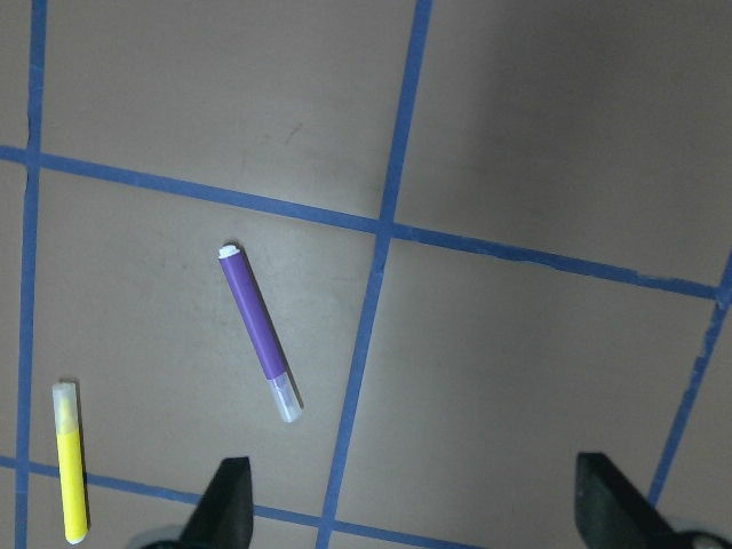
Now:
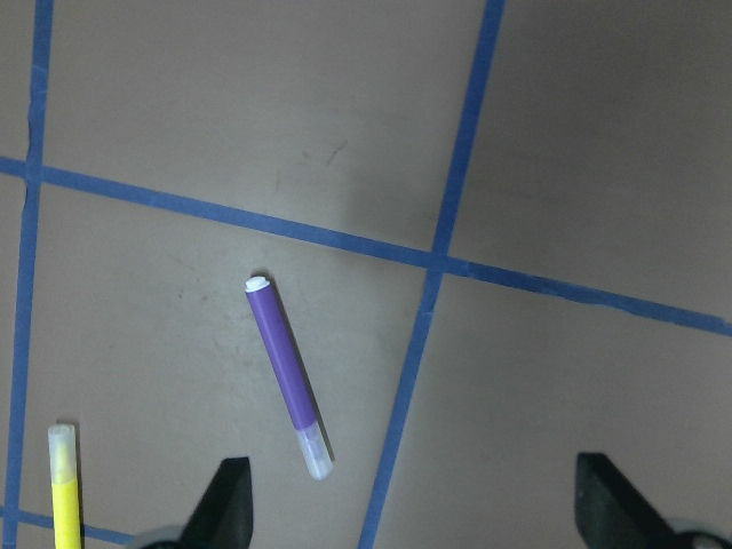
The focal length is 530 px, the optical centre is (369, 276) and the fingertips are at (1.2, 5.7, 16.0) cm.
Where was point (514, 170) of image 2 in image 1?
[448, 145]
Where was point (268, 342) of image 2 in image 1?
[240, 303]
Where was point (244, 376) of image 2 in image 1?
[221, 335]
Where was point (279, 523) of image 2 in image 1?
[259, 466]
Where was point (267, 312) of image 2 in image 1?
[238, 276]
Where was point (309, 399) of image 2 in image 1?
[278, 353]
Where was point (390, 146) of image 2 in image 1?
[339, 127]
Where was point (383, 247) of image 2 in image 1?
[337, 216]
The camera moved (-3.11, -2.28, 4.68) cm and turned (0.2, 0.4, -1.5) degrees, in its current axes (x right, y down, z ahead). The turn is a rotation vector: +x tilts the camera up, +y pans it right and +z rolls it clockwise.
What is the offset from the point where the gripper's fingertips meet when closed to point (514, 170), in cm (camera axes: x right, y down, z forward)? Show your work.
In image 1: (448, 145)
Lens distortion: small
With the camera's turn undone = (448, 145) rotated by (-0.2, -0.4, 1.5) degrees = (448, 149)
Parallax in x = 448 - 514 = -66 px
Pixels from centre = 448 - 369 = 79 px
Depth = (focal length * move right - pixels from centre * move ahead) / parallax = (530 * (-3.11) - 79 * 4.68) / (-66) = (-1648.3 - 369.72) / (-66) = -2018.02 / (-66) = 30.6 cm
Right of the camera = (x - centre x) * depth / focal length = (514 - 369) * 30.6 / 530 = 8.4 cm
Down from the camera = (y - centre y) * depth / focal length = (170 - 276) * 30.6 / 530 = -6.1 cm
From the fingertips = (right, down, depth) - fingertips = (8.4, -6.1, 30.6) - (1.2, 5.7, 16.0) = (7.2, -11.8, 14.6) cm
If I closed now, would that point be between the fingertips? no
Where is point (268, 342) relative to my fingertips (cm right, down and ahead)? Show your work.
In image 1: (240, 303)
Lens distortion: small
With the camera's turn undone = (240, 303) rotated by (-0.2, -0.4, 1.5) degrees = (235, 301)
Parallax in y = 301 - 342 = -41 px
Pixels from centre = 301 - 276 = 25 px
Depth = (focal length * move down - pixels from centre * move ahead) / parallax = (530 * (-2.28) - 25 * 4.68) / (-41) = (-1208.4 - 117) / (-41) = -1325.4 / (-41) = 32.3 cm
Right of the camera = (x - centre x) * depth / focal length = (268 - 369) * 32.3 / 530 = -6.2 cm
Down from the camera = (y - centre y) * depth / focal length = (342 - 276) * 32.3 / 530 = 4.0 cm
From the fingertips = (right, down, depth) - fingertips = (-6.2, 4.0, 32.3) - (1.2, 5.7, 16.0) = (-7.4, -1.7, 16.3) cm
If I closed now, would that point be between the fingertips? no
